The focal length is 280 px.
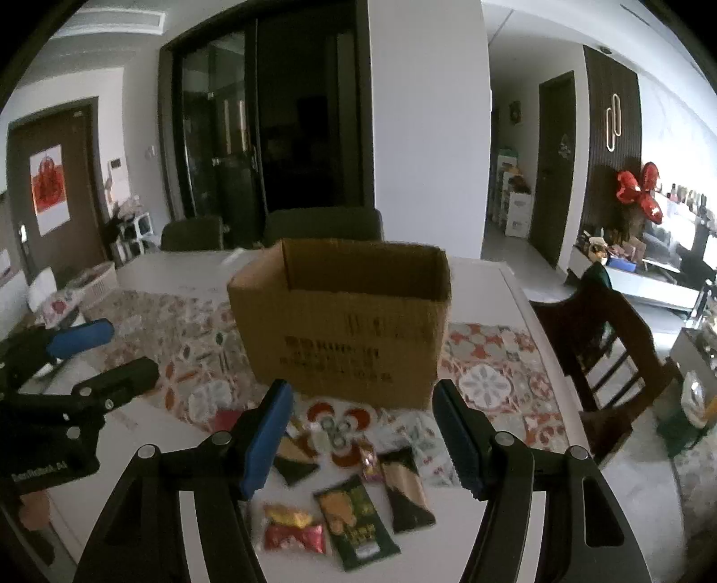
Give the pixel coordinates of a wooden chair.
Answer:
[601,341]

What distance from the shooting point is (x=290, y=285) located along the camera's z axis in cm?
41.6

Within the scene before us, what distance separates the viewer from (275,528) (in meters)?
0.18

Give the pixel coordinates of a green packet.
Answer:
(354, 520)

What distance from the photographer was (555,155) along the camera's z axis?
2.08 meters

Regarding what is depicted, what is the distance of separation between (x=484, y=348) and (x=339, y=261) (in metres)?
0.25

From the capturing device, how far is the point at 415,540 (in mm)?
179

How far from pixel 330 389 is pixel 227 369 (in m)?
0.17

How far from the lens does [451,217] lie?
134.6cm

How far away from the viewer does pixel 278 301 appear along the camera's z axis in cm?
25.6

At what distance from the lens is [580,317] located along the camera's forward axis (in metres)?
0.51

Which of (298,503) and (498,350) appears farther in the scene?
(498,350)

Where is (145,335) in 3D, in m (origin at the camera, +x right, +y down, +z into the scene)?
(-0.453, 0.055, 0.444)

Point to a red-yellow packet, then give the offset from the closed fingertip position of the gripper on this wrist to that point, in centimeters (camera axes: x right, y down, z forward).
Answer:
(294, 529), offset (-6.0, 15.3, 4.7)

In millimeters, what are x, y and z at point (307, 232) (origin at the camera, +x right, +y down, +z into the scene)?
(-163, -224, 775)

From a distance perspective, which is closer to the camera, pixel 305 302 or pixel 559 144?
pixel 305 302

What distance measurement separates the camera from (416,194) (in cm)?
131.5

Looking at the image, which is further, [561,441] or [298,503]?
[561,441]

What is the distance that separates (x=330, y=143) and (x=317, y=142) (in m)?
0.09

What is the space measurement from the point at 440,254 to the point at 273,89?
1.67 m
